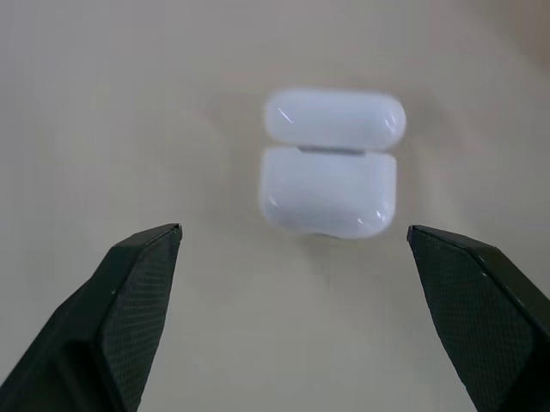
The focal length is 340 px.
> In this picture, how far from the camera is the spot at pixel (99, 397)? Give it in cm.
Close to 6 cm.
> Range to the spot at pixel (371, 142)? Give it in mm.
Around 108 mm.
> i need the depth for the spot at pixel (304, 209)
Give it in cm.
The spot at pixel (304, 209) sits about 11 cm away.
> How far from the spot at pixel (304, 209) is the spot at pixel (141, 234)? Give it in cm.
About 5 cm.
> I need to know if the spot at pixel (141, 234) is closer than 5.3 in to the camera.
Yes.
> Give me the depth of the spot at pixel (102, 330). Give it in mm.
Its depth is about 57 mm.
